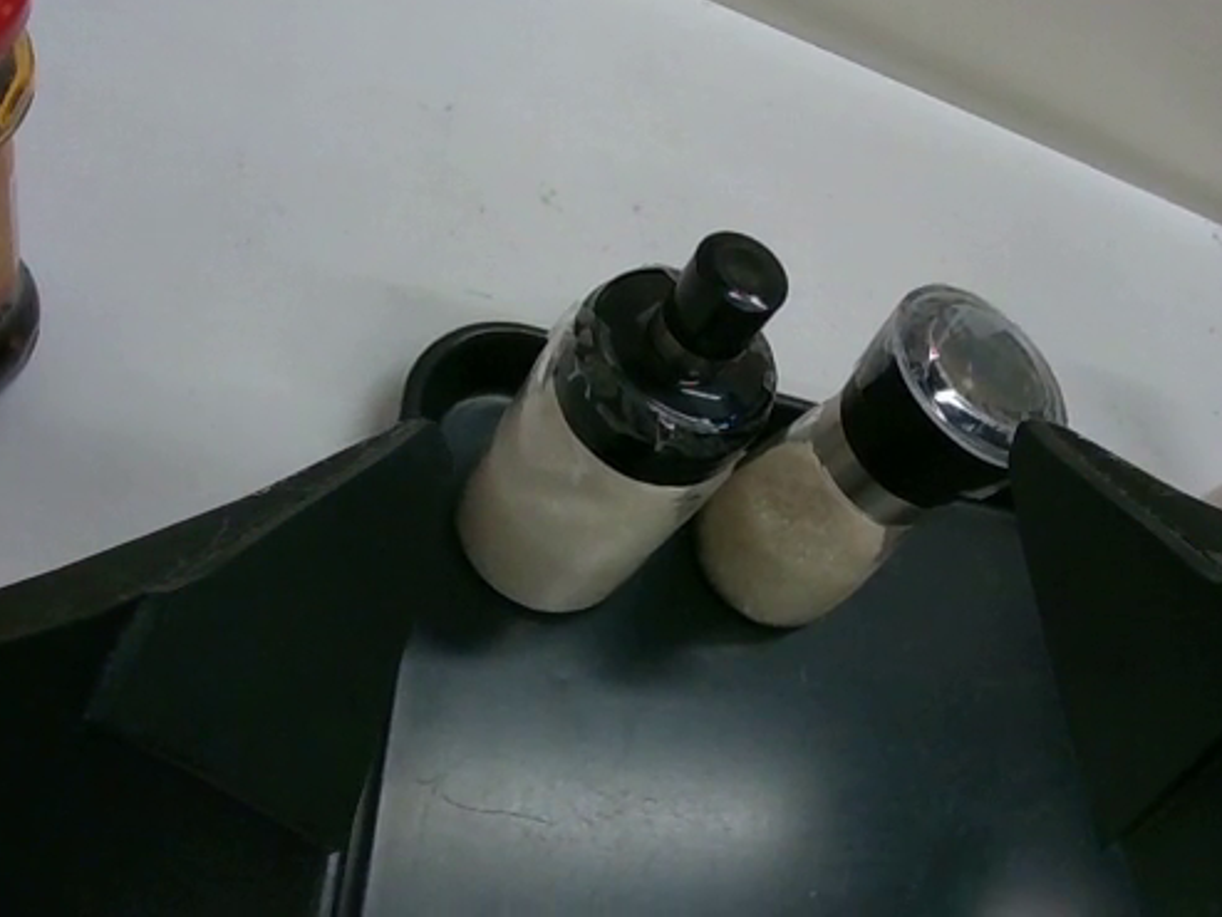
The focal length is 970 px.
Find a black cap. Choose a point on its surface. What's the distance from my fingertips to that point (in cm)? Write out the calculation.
Where the fingertips would meet: pixel (724, 443), depth ~ 14.9 cm
Black cap: pixel (732, 286), depth ~ 22.9 cm
Forward = object depth - fingertip depth = 22.9 - 14.9 = 8.0 cm
Right of the fingertips ~ -0.1 cm
Down from the fingertips ~ -2.8 cm
Distance = sqrt(forward**2 + right**2 + down**2) = sqrt(8.0**2 + (-0.1)**2 + (-2.8)**2) = 8.5 cm
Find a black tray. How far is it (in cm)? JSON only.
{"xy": [643, 754], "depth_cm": 30.0}
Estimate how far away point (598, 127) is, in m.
0.47
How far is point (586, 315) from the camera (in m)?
0.25
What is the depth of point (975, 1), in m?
0.64
